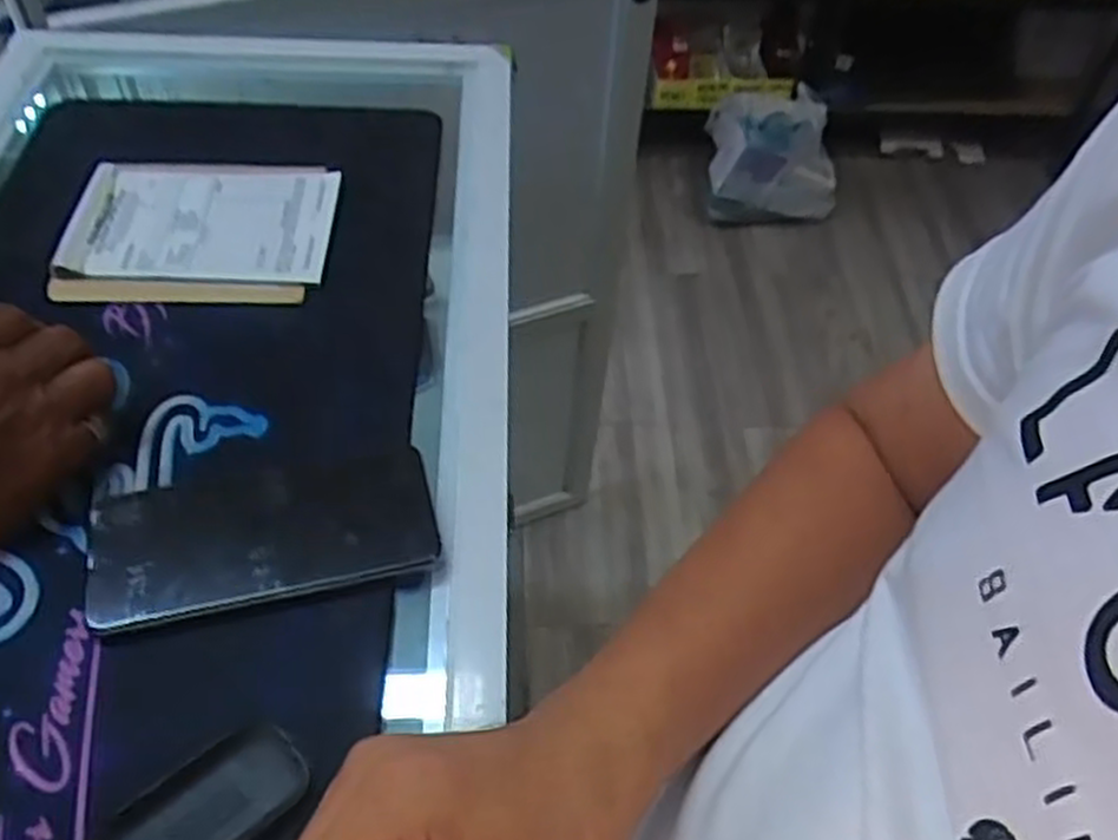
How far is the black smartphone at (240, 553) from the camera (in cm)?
47.2
